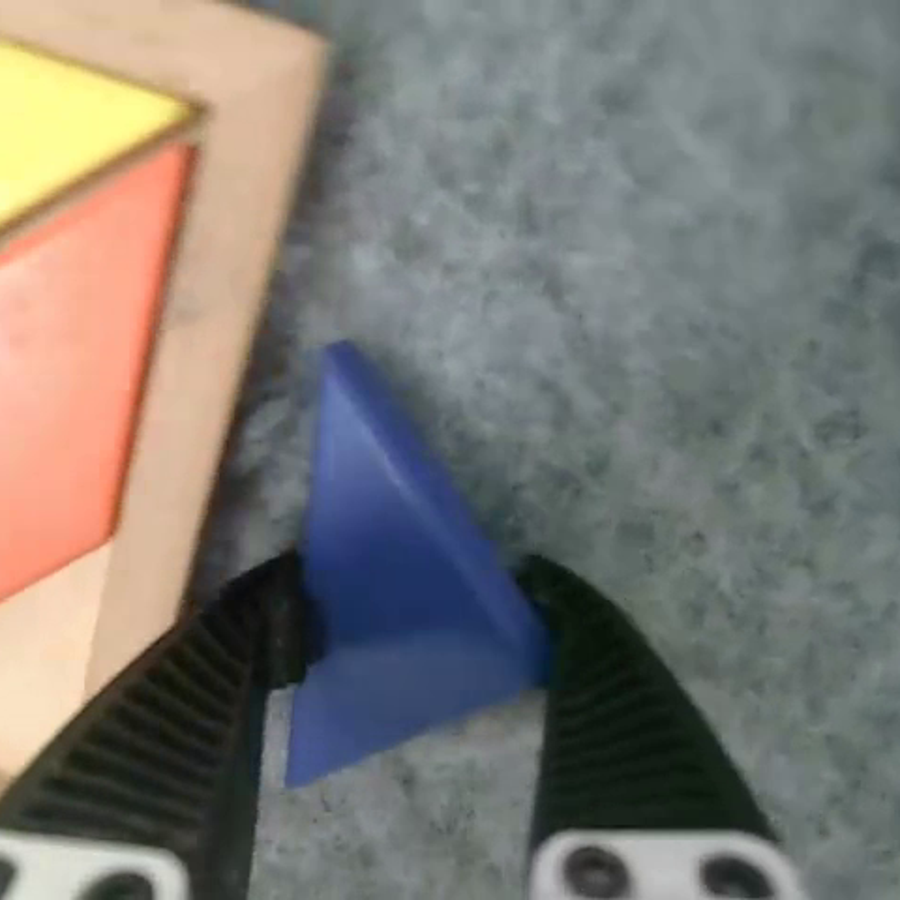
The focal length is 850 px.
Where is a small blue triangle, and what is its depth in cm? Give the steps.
Pixel: (430, 636)
Edges: (305, 562), (509, 576)
Size in the image = sqrt((509 - 305)**2 + (576 - 562)**2) = 204 px
True size ~ 2.7 cm
Distance = focal length * true size / size in the image = 850 * 2.7 / 204 = 11.2 cm
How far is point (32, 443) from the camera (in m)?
0.105
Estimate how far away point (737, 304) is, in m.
0.110
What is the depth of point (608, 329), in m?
0.110
